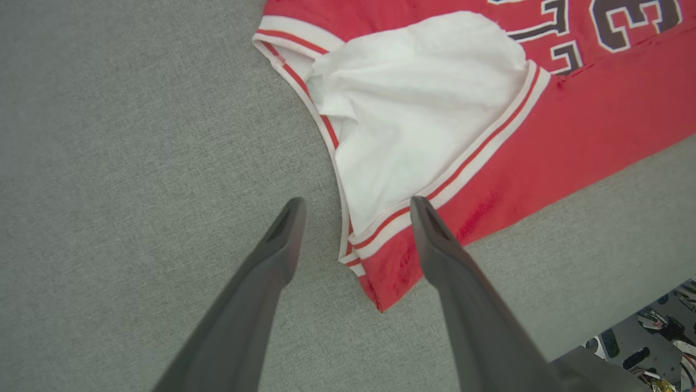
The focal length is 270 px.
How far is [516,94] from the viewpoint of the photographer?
160 mm

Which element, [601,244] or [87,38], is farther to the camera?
[601,244]

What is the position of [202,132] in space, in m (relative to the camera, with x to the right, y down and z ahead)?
(-0.093, -0.034, 0.167)

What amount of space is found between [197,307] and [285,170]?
108mm

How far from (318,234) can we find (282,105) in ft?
0.281

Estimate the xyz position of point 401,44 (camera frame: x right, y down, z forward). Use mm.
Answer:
(32, -86, 160)

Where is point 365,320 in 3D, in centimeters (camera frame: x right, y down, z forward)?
(1.1, 9.2, 18.1)

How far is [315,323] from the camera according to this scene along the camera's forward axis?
17.8 cm

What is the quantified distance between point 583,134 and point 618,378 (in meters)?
0.373

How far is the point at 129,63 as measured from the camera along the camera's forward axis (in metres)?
0.165

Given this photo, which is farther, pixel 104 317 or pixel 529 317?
pixel 529 317

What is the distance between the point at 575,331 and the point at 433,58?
23.9 cm

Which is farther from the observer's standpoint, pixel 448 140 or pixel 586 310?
pixel 586 310

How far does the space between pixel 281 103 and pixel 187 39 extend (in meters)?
0.073

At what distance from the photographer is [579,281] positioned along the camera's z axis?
0.641 feet

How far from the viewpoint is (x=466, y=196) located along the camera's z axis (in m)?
0.163

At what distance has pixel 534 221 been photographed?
0.185m

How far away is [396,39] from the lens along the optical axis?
160 millimetres

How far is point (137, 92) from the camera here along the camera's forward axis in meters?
0.165

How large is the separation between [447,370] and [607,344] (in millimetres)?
453

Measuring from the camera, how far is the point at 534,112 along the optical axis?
16.8 centimetres
